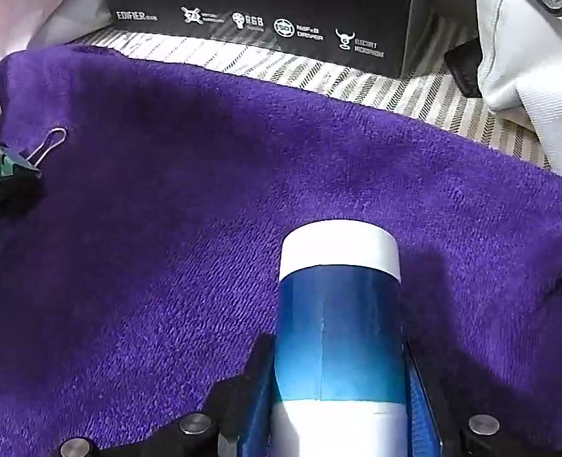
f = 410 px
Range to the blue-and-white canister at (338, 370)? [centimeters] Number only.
8.6
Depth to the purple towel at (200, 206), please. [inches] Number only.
6.3
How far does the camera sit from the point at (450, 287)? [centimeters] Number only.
12.5
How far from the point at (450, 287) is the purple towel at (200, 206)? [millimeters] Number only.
99
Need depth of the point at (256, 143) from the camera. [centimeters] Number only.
15.5
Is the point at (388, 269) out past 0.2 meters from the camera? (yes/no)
no
